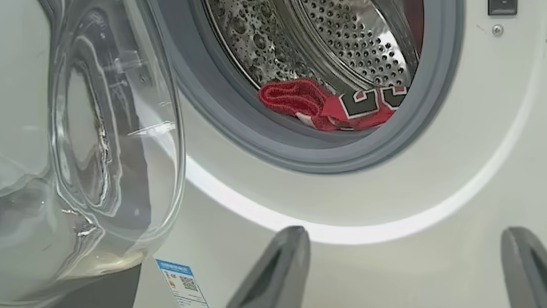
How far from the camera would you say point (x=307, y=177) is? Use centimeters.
Approx. 51.3 centimeters.
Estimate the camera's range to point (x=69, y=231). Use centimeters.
Approx. 28.4 centimeters.
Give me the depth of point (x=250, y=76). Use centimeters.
Approx. 60.0 centimeters.
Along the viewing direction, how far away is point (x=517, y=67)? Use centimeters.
Approx. 34.3 centimeters.
